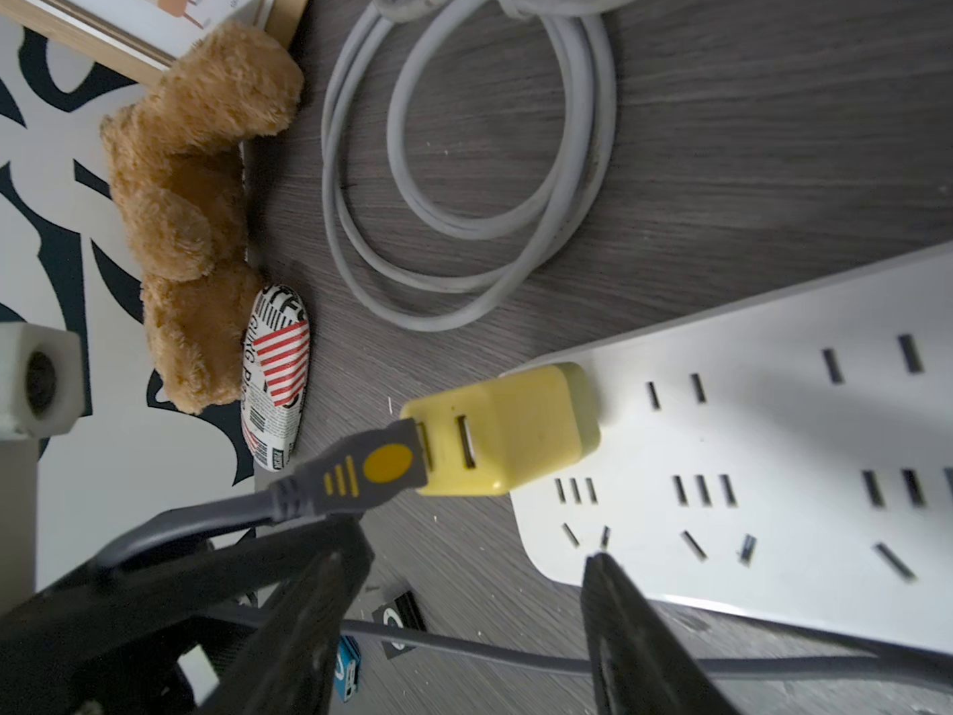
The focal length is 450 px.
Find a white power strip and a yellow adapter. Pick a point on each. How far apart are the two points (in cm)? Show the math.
White power strip: at (864, 461), depth ≈ 9.5 cm
Yellow adapter: at (510, 428), depth ≈ 11.6 cm
Gap across the image ≈ 7.3 cm
Depth gap = 11.6 - 9.5 = 2.1 cm
Total distance = sqrt(gap across the image^2 + depth gap^2) = sqrt(7.3^2 + 2.1^2) = 7.6 cm
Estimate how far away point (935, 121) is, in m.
0.102
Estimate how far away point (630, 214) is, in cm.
15.3
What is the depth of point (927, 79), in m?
0.102
